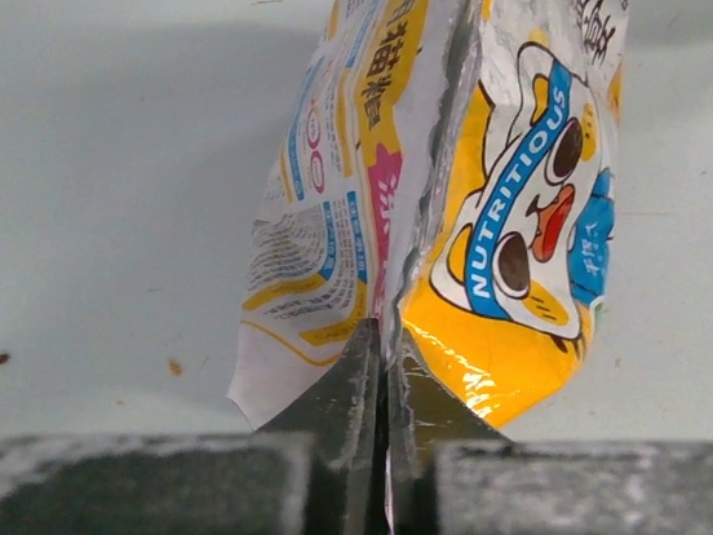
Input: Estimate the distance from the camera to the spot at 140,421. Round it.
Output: Looks like 40 cm.
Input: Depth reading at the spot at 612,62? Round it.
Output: Roughly 26 cm from the viewpoint.
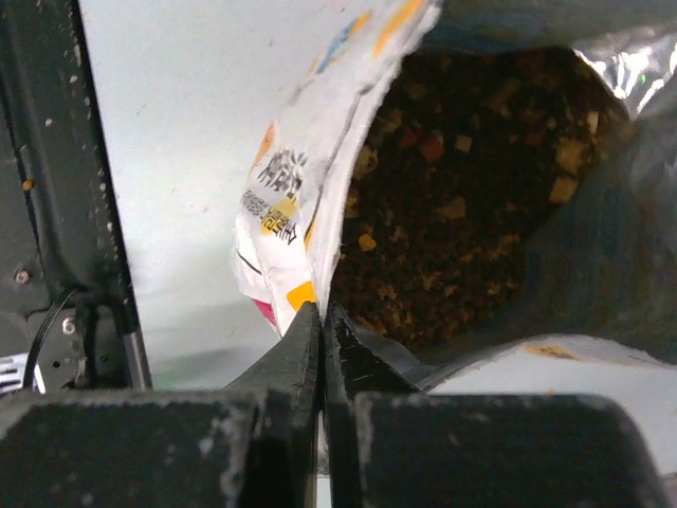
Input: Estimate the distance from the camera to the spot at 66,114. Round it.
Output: Looks like 35 cm.
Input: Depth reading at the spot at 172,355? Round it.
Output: Roughly 42 cm from the viewpoint.
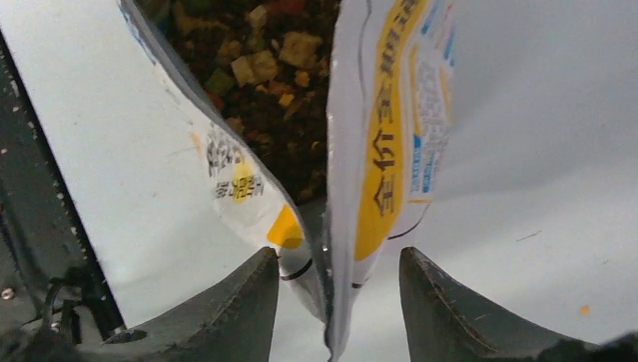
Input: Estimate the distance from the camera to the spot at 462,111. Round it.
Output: Looks like 39 cm.
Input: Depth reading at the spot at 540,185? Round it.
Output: Roughly 40 cm from the viewpoint.
